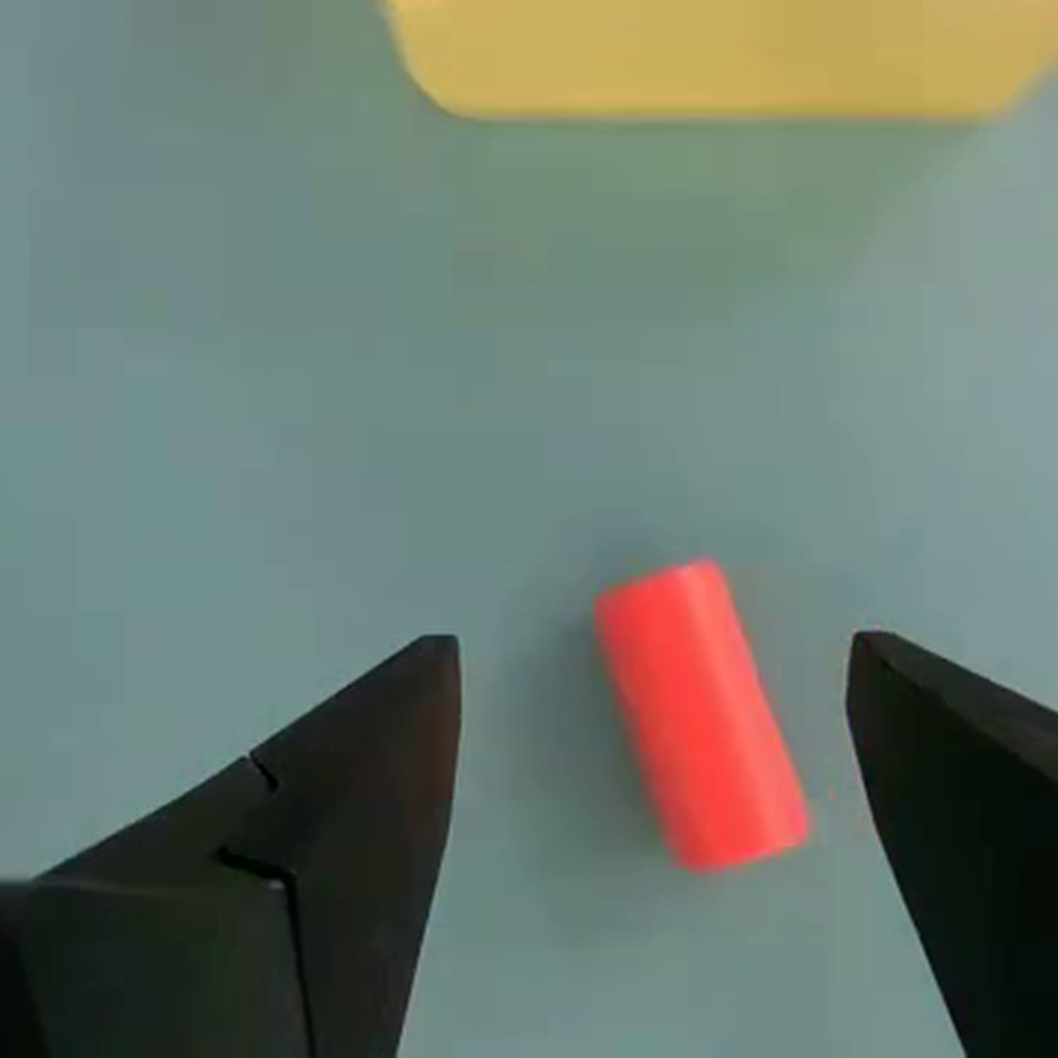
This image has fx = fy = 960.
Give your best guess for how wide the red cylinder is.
30 mm

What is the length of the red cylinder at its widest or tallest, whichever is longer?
63 mm

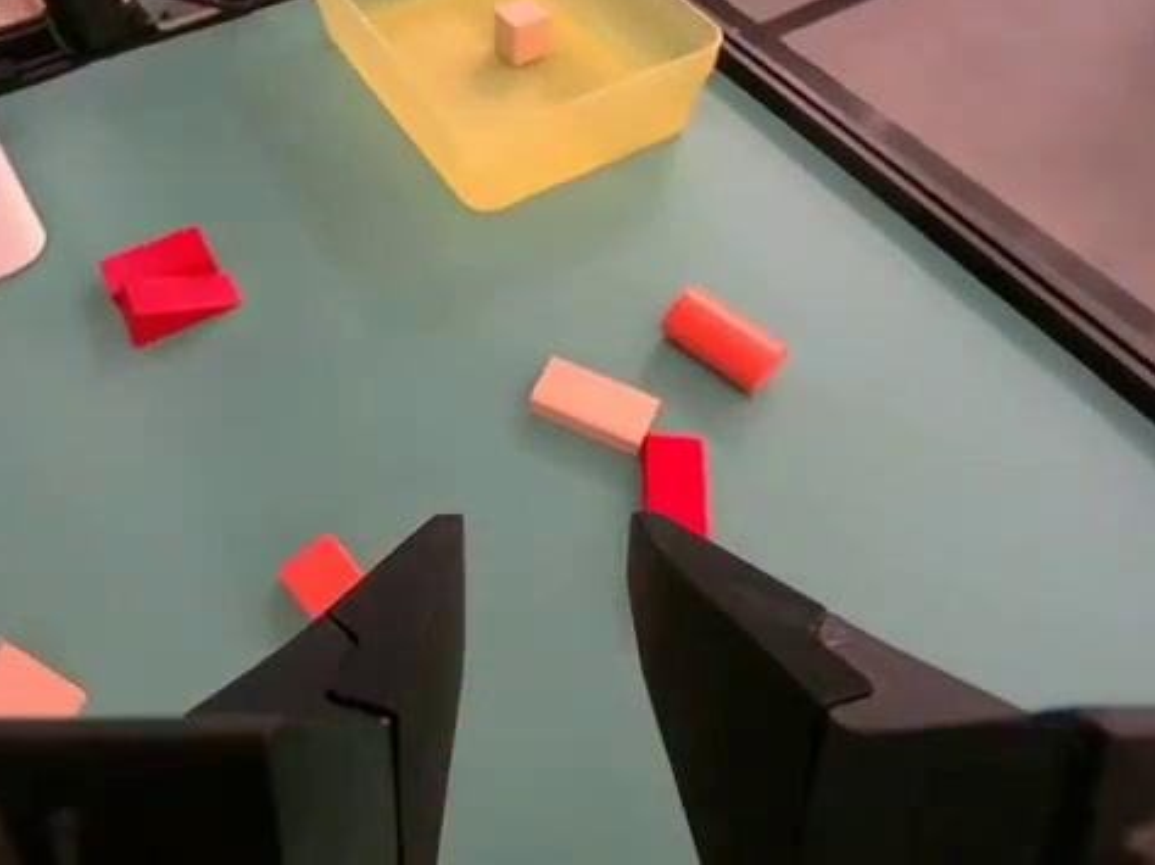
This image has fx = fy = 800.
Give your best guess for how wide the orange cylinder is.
31 mm

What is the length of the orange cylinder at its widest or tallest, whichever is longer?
65 mm

